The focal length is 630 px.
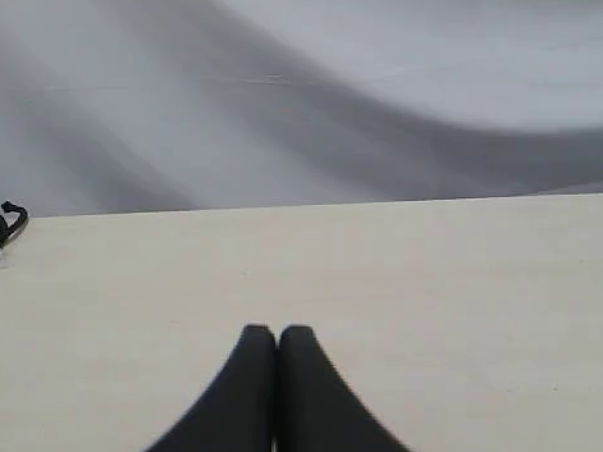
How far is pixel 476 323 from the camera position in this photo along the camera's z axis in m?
0.504

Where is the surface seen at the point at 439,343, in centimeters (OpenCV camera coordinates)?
(10.2, 8.8, 48.2)

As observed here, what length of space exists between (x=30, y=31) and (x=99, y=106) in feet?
0.478

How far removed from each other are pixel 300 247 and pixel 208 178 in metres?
0.449

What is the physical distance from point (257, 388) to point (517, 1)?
36.31 inches

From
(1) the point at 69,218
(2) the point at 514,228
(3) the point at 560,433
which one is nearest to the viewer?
(3) the point at 560,433

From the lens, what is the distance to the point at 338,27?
91.3 centimetres

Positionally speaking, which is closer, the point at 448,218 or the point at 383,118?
the point at 448,218

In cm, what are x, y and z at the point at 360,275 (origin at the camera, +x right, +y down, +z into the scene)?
(5.3, 4.5, 57.4)

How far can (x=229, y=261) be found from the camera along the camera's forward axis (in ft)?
1.990

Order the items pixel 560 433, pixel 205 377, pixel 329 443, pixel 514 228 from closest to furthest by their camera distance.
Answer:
pixel 329 443 → pixel 560 433 → pixel 205 377 → pixel 514 228

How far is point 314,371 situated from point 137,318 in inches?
17.73

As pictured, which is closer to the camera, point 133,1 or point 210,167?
point 133,1

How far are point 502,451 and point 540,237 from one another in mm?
295

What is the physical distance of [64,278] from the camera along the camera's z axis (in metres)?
0.586

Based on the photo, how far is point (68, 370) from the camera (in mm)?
461

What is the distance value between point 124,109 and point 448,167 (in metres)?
0.520

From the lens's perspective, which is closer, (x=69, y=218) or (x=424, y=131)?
(x=69, y=218)

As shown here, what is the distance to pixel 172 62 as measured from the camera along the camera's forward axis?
0.943 meters

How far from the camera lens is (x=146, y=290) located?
56.2cm

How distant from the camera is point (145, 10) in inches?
35.36

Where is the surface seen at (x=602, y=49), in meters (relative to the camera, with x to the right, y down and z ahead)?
(0.425, -0.251, 0.929)

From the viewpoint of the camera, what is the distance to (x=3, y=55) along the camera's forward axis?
36.63 inches
